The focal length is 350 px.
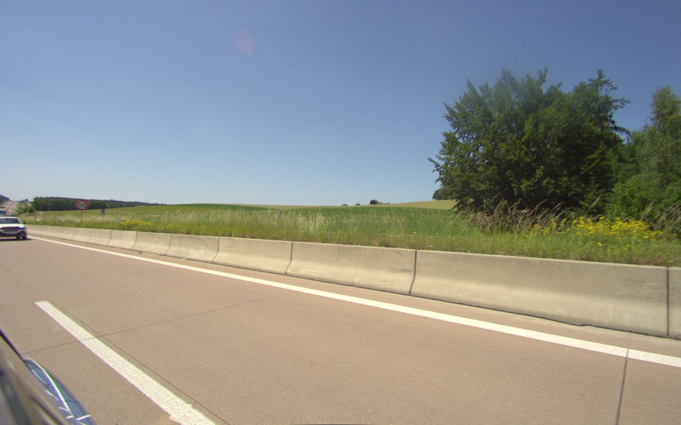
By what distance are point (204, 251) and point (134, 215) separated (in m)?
10.4

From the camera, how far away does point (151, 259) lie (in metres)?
13.0

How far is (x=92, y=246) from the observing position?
19.3 m

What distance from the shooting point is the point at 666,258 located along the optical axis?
4583 millimetres

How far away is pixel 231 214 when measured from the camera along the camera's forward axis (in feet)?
39.7

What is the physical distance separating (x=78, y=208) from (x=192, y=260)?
19.3m

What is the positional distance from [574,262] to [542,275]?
1.47 feet

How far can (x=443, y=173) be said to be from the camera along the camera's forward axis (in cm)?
3941

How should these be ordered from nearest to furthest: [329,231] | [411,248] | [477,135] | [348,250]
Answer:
1. [411,248]
2. [348,250]
3. [329,231]
4. [477,135]

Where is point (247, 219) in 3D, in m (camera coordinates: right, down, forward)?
(-2.93, 0.26, 11.81)

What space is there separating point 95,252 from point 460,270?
1585 cm

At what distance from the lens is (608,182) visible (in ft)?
111

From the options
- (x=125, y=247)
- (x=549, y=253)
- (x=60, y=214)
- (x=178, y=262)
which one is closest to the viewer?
(x=549, y=253)

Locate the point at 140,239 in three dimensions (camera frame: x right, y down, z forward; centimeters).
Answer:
(-849, 118, 1544)

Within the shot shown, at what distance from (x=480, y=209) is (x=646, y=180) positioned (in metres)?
13.6

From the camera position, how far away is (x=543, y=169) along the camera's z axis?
3412 centimetres

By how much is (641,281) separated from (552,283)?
1000 millimetres

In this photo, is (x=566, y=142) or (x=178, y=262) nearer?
(x=178, y=262)

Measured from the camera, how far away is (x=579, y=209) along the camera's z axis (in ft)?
103

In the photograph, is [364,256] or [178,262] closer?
[364,256]

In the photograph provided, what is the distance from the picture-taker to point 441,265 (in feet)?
20.6

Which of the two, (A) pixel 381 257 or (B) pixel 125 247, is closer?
(A) pixel 381 257

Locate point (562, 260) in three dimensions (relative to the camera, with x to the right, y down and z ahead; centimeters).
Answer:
(330, 69, 514)
